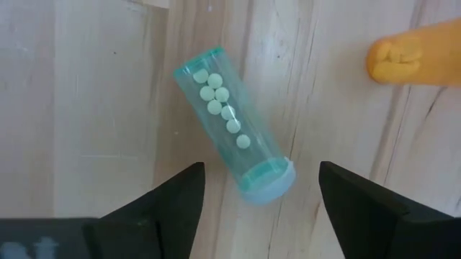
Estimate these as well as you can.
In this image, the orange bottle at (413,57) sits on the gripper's right.
